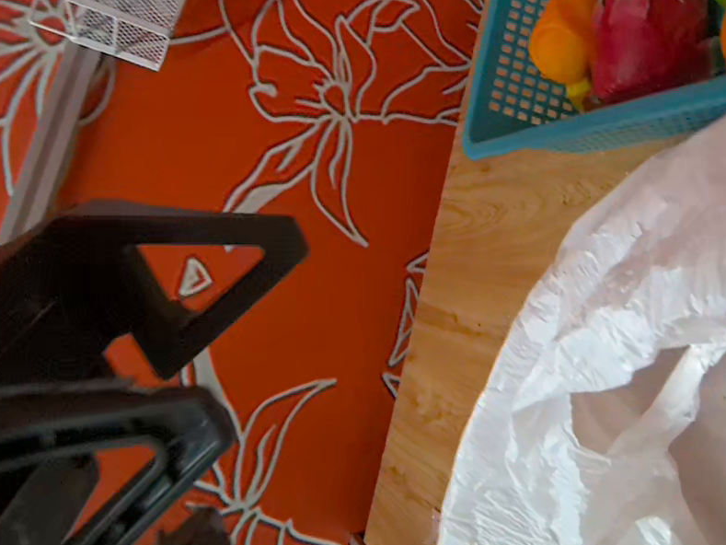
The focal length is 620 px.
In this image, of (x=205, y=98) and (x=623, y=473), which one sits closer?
(x=623, y=473)

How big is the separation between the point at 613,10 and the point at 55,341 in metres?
0.351

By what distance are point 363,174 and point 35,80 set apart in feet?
1.166

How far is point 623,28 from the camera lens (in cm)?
36.7

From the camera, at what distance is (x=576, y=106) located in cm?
50.5

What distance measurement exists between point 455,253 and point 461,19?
1.142ft

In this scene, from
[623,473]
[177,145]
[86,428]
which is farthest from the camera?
[177,145]

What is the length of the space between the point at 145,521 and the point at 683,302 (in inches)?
6.00

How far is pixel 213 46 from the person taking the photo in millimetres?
766

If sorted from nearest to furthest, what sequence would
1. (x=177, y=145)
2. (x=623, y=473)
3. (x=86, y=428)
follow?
1. (x=86, y=428)
2. (x=623, y=473)
3. (x=177, y=145)

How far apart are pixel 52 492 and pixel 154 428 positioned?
71 millimetres

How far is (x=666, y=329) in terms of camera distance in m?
0.192

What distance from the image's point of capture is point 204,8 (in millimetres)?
761

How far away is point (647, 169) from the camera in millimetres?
248

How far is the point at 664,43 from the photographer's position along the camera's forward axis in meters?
0.357

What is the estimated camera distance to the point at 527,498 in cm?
30.0

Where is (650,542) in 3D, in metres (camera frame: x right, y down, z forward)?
(0.141, 0.123, 0.295)

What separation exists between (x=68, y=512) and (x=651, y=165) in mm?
233

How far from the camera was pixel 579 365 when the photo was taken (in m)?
0.239

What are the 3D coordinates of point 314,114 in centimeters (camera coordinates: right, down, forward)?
(-5.5, -19.1, 80.5)

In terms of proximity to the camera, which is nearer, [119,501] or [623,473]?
[119,501]

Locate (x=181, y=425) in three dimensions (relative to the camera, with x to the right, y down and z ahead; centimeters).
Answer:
(-3.6, 2.9, 15.3)
